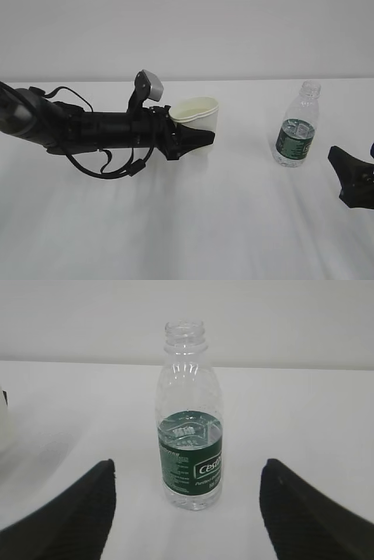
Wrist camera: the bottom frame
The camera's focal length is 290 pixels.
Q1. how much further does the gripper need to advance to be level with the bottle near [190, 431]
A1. approximately 4.7 inches

